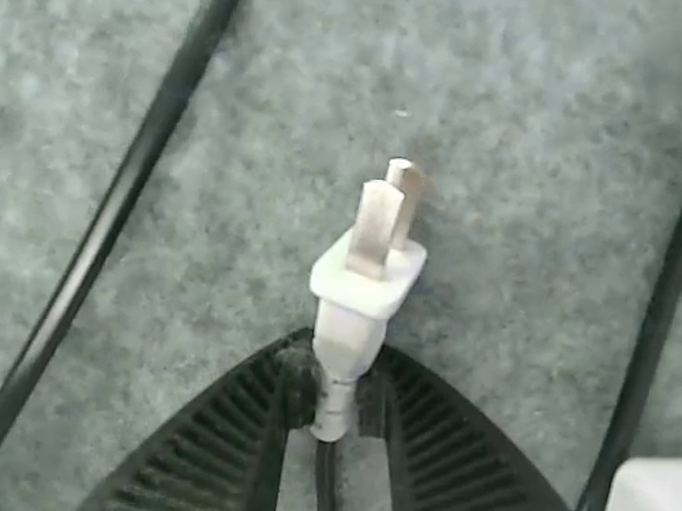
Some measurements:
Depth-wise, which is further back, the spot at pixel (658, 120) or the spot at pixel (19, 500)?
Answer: My answer is the spot at pixel (19, 500).
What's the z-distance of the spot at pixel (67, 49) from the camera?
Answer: Somewhere near 0.115 metres.
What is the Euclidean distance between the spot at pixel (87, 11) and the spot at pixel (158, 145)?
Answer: They're about 0.026 metres apart.
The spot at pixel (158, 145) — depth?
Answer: About 0.116 metres from the camera.
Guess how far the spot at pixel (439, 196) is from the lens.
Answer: Estimated at 0.116 metres.
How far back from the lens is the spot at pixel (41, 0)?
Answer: 0.114 metres or so.
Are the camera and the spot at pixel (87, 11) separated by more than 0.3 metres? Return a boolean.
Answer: False
